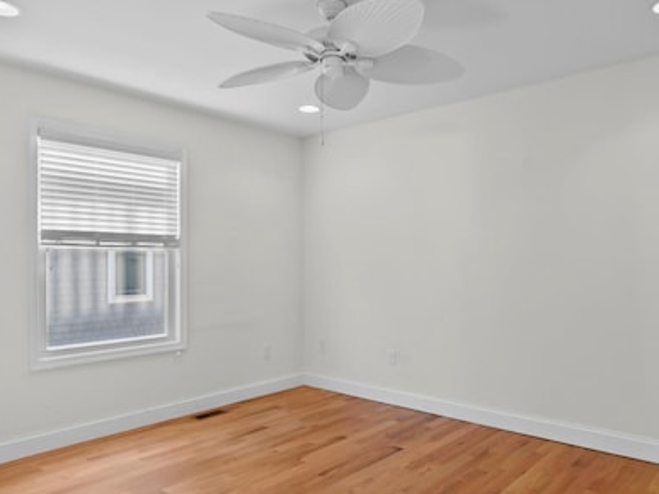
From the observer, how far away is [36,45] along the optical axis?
3.02 metres

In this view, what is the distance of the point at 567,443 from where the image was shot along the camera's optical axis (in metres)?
3.23

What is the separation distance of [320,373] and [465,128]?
265 cm

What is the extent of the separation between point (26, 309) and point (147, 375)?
0.97 meters

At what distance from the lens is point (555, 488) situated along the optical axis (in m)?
2.59

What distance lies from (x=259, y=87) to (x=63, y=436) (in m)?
2.73

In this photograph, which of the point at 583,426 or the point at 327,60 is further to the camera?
the point at 583,426

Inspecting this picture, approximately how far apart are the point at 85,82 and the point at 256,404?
2793mm

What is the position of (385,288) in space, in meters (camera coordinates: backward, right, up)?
(-4.39, 0.51, -0.38)

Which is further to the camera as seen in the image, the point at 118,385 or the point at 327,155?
the point at 327,155

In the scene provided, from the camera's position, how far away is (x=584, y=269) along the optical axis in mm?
3242

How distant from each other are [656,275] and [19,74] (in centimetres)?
418

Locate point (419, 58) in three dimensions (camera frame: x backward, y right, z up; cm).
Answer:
(-242, 44, 89)

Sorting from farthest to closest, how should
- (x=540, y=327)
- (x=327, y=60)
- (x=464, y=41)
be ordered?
(x=540, y=327), (x=464, y=41), (x=327, y=60)

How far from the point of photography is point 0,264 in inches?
127

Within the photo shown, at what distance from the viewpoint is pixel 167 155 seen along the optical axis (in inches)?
161

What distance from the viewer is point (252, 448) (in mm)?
3266

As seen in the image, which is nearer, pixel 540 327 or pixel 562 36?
pixel 562 36

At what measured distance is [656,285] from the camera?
294 centimetres

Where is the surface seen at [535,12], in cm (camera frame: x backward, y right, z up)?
(-255, 105, 118)

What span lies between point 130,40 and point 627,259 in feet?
10.7

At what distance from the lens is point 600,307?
317cm

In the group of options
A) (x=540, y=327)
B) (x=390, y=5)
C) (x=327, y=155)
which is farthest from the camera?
(x=327, y=155)
